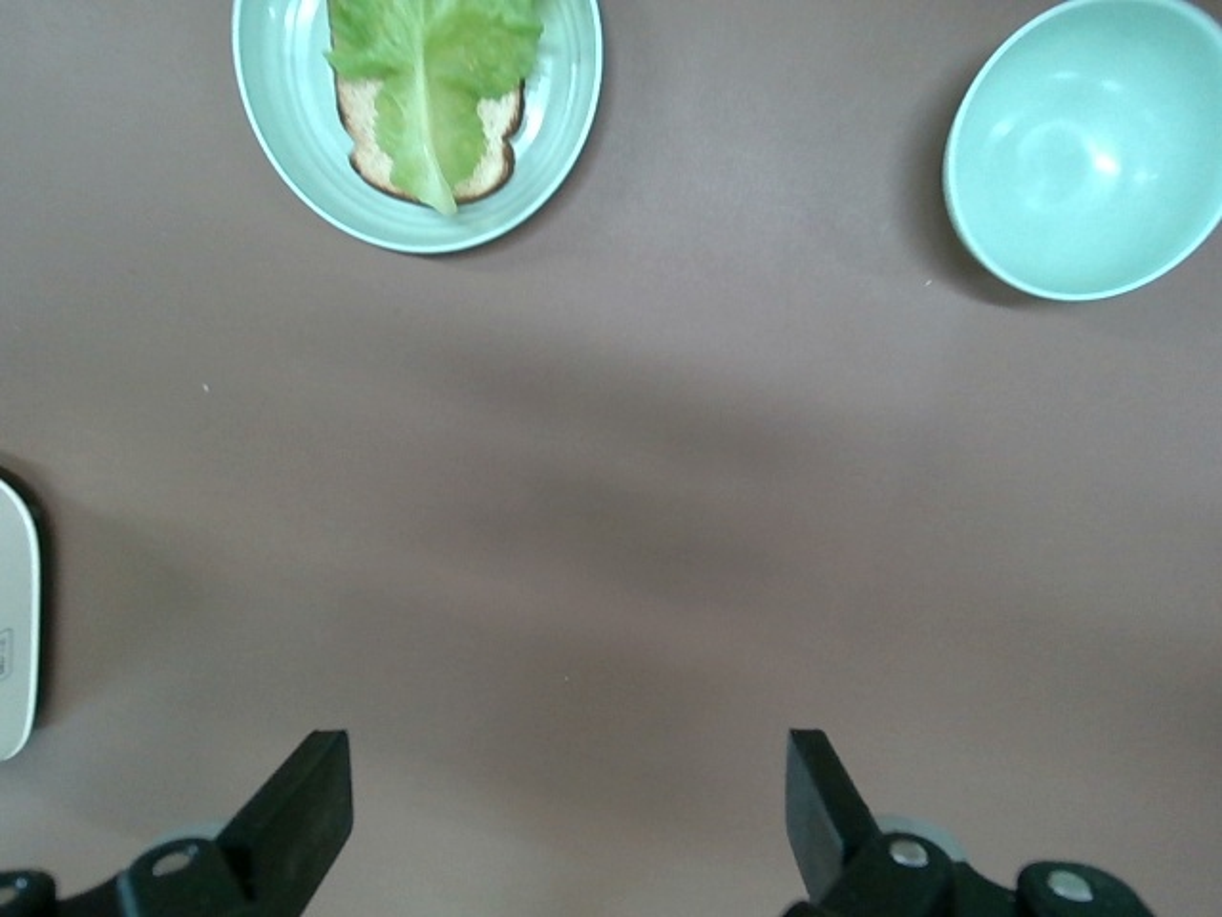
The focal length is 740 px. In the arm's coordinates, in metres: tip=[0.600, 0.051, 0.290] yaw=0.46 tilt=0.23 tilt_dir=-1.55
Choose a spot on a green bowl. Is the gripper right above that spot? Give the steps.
Green bowl: at (1089, 144)
Going straight down, the gripper lands at: (647, 427)
Gap right in the picture ≈ 0.230 m
Gap up in the picture ≈ 0.153 m
Picture right, in the arm's axes = (cos(yaw), sin(yaw)) = (cos(0.46), sin(0.46)) = (0.896, 0.444)
Picture up, in the arm's axes = (-sin(yaw), cos(yaw)) = (-0.444, 0.896)
Move = gap right * picture right + gap up * picture up = 0.230 * (0.896, 0.444) + 0.153 * (-0.444, 0.896) = (0.138, 0.239) m
New position = tip + move = (0.600, 0.051) + (0.138, 0.239) = (0.738, 0.290) m
Length of the move = sqrt(0.138^2 + 0.239^2) = 0.276 m
Lined up (within 0.02 m)? 0.276 >= 0.02, so no
